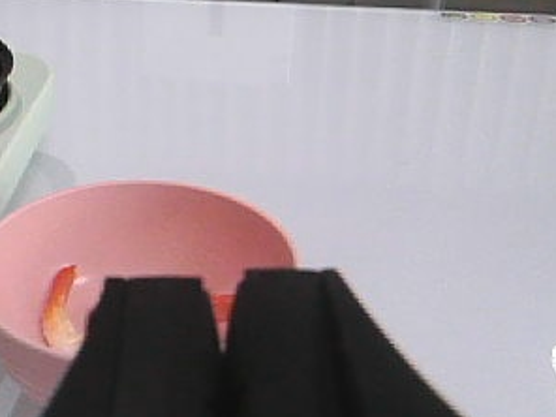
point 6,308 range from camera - 0.375 metres
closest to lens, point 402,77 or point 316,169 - point 316,169
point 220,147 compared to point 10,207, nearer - point 10,207
